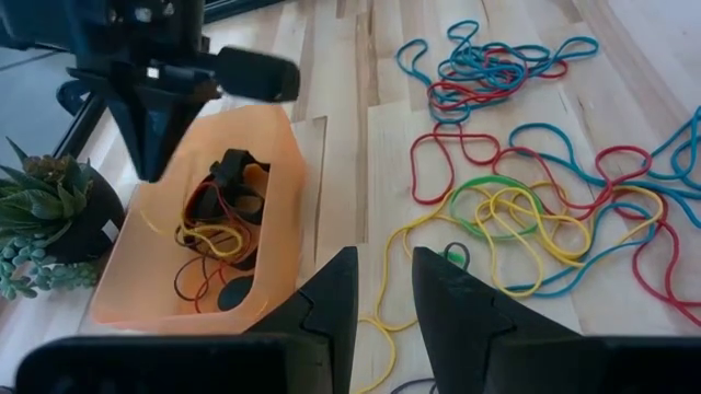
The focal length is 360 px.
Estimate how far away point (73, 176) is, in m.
0.310
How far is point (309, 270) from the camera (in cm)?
28.3
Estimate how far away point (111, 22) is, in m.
0.160
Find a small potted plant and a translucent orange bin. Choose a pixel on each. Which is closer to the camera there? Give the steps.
Small potted plant: pixel (61, 212), depth ≈ 29.7 cm
Translucent orange bin: pixel (137, 304), depth ≈ 26.9 cm
Compare the depths: 26.9 < 29.7
Closer: translucent orange bin
